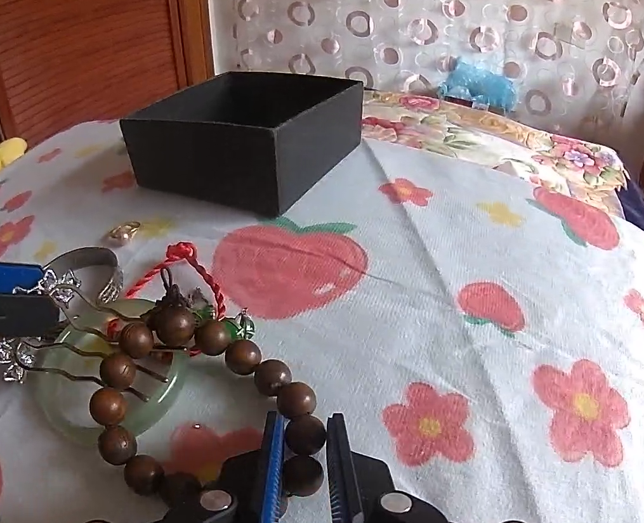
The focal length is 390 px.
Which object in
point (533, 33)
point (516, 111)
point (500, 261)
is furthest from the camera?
point (516, 111)

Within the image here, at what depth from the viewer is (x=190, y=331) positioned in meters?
0.135

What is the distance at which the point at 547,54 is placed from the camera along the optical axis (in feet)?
4.799

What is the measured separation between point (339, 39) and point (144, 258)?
201.9cm

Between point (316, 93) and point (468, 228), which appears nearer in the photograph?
point (468, 228)

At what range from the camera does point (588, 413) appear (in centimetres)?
12.8

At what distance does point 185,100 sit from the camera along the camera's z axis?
0.278 meters

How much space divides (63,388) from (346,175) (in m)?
0.214

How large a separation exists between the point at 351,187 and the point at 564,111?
190.8 cm

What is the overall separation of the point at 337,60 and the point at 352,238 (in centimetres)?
200.8

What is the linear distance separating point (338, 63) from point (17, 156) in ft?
5.768

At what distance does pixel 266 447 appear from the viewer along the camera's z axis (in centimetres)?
9.1

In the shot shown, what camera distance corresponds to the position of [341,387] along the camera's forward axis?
0.459 feet

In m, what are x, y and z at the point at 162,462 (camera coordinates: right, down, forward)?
(-0.055, 0.067, 0.113)

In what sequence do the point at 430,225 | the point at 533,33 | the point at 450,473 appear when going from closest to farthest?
the point at 450,473
the point at 430,225
the point at 533,33

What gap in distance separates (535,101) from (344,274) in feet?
6.430

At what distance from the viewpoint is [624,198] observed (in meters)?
0.868

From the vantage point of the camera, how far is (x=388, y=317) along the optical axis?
16.7 cm

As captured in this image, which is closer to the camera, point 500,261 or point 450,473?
point 450,473

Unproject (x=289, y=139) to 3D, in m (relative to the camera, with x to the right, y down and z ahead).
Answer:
(-0.017, -0.066, 0.203)

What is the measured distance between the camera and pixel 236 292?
17.8 centimetres

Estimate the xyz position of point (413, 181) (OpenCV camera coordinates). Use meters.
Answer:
(0.063, -0.057, 0.263)

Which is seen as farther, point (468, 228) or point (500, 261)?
point (468, 228)
